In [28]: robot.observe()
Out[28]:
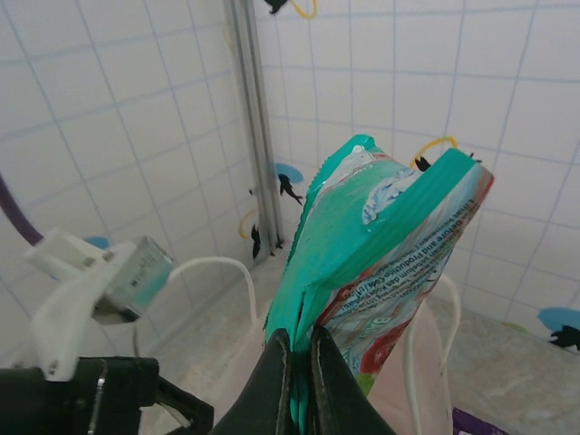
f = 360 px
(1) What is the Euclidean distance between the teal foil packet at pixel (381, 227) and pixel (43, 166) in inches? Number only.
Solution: 18.9
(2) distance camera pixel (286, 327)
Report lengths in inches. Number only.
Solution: 3.7
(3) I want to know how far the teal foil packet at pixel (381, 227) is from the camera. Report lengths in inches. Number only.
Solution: 3.3
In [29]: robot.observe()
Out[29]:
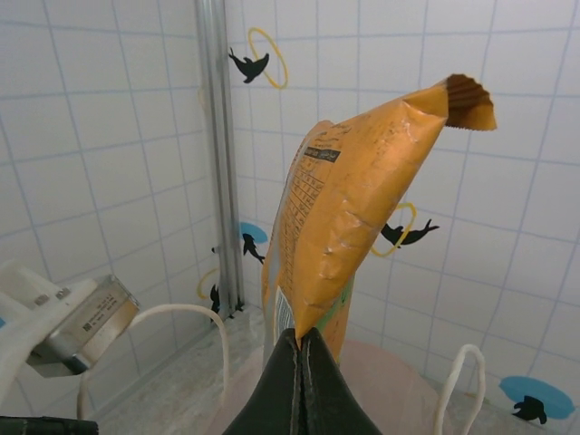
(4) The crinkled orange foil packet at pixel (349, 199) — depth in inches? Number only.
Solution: 3.2
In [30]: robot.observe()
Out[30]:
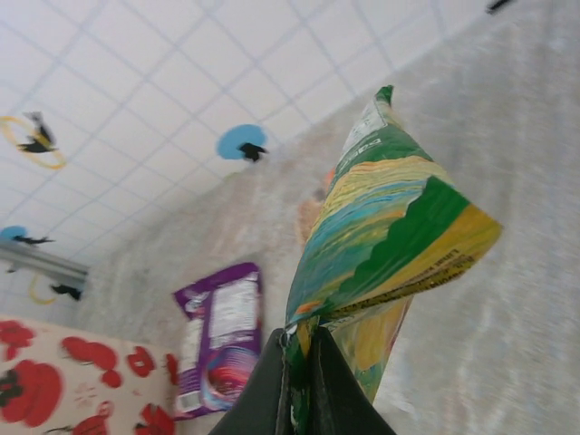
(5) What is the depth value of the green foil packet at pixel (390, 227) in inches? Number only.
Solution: 3.2
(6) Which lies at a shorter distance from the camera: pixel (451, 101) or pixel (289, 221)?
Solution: pixel (451, 101)
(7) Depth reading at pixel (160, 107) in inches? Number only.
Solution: 19.7
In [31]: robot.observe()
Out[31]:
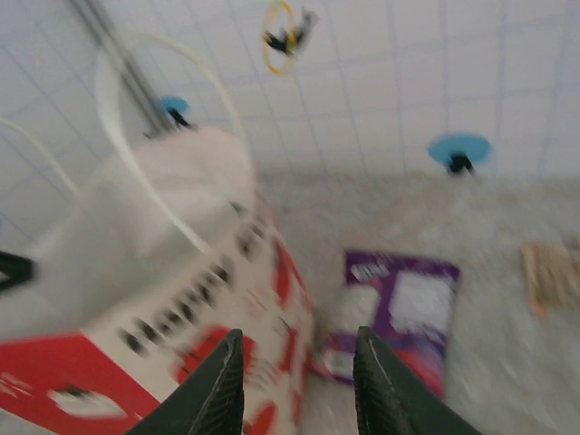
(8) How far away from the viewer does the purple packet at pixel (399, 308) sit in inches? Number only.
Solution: 14.8
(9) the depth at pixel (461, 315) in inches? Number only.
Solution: 14.9
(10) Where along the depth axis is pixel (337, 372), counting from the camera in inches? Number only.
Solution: 13.9
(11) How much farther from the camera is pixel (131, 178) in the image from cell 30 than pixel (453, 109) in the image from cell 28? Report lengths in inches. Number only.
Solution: 5.5
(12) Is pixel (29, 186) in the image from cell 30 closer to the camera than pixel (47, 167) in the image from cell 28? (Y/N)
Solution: N
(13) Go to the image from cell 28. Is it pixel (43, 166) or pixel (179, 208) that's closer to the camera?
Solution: pixel (43, 166)
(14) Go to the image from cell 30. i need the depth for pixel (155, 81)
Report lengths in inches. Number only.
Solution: 18.4
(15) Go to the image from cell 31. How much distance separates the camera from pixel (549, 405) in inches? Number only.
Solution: 11.8
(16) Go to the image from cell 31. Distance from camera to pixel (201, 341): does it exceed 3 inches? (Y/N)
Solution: Y
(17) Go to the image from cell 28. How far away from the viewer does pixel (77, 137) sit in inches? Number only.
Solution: 17.8
